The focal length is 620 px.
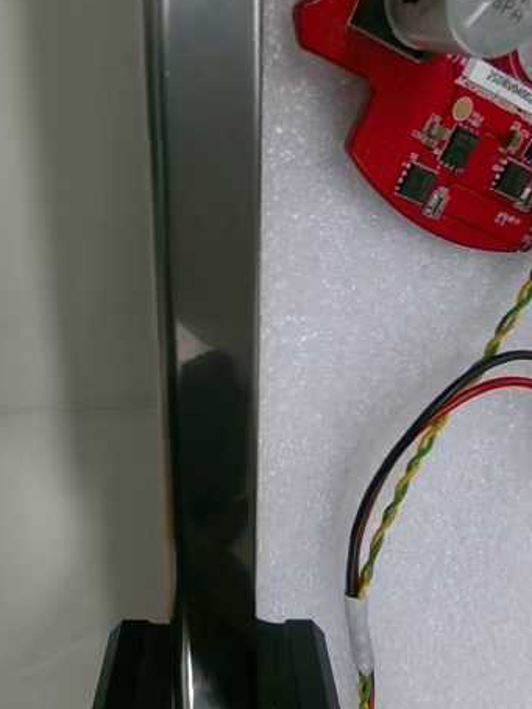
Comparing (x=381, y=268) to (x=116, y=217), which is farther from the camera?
(x=381, y=268)

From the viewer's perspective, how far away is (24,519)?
12.9 centimetres

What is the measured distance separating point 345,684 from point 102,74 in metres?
0.176

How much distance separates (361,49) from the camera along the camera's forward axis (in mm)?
115

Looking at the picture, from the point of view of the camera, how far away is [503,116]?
5.15 inches

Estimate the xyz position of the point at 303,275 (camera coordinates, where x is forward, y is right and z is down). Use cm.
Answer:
(13.1, 0.8, -1.7)

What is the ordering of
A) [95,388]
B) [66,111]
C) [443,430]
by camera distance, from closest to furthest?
[66,111] < [95,388] < [443,430]

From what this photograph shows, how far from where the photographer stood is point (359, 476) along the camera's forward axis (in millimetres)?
156

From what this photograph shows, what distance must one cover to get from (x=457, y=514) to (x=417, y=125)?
0.349 ft

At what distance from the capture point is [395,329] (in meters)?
0.145

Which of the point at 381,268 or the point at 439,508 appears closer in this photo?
the point at 381,268

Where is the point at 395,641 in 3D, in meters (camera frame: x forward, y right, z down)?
(0.186, 0.038, 0.085)

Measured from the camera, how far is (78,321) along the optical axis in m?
0.118

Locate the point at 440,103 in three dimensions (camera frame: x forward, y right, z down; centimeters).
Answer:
(12.4, 3.5, -5.0)

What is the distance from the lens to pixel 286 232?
12.6cm

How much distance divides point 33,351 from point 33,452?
0.88 inches

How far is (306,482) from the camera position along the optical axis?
0.151m

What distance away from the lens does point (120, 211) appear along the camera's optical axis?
11.3 centimetres

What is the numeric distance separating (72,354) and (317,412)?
5.8 centimetres

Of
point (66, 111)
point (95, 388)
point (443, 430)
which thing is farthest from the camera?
point (443, 430)

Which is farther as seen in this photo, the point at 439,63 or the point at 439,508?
the point at 439,508

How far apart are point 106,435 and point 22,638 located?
0.179 feet
